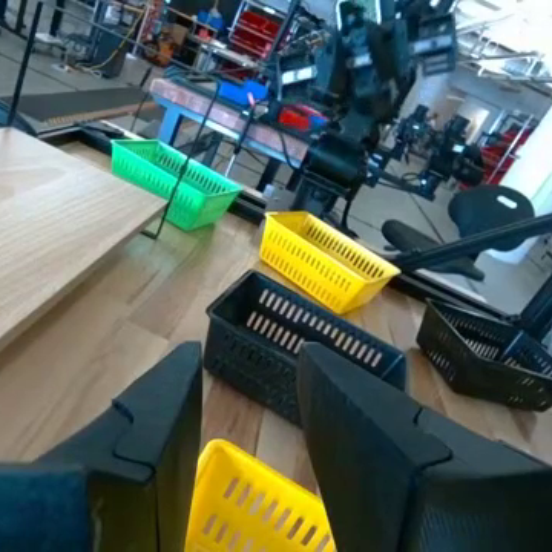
**Question:** Would the yellow basket at 256,512 be close enough for the gripper fingertips to reach if they can move at most 10 in in a straight line? (Y/N)
**Answer:** Y

**Question:** Determine whether the black basket at 266,321 must be displaced right or left in the image frame to align with the gripper.
**Answer:** left

**Question:** Does the black basket at 266,321 need to move down or up in the image so that it reaches the yellow basket at 256,512?
**Answer:** down

**Question:** Camera-relative depth: does the black basket at 266,321 move closer or farther to get to the yellow basket at 256,512?
**Answer:** closer

